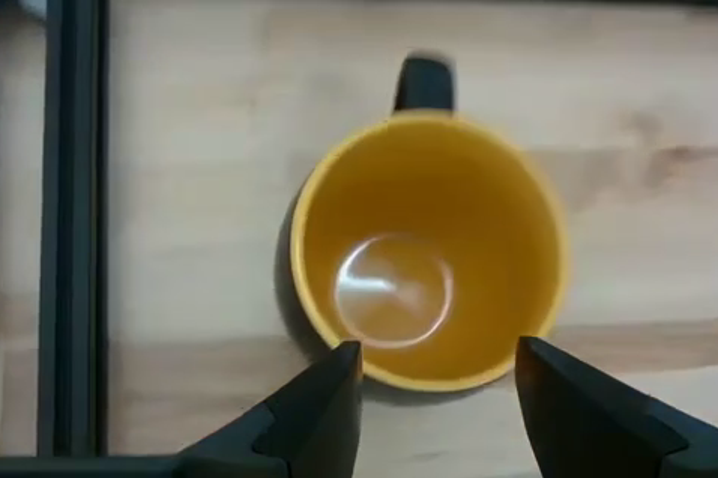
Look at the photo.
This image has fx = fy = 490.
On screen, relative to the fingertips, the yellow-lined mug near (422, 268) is higher.
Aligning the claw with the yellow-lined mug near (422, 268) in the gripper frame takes 0.005 m right and 0.029 m down.
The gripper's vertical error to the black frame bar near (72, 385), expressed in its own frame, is 0.064 m down.
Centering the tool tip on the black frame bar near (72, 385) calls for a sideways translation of 0.153 m left.
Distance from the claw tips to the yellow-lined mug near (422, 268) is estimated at 0.150 m.
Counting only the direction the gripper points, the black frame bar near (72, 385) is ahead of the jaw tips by 0.088 m.
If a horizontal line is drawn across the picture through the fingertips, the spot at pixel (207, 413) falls below it.
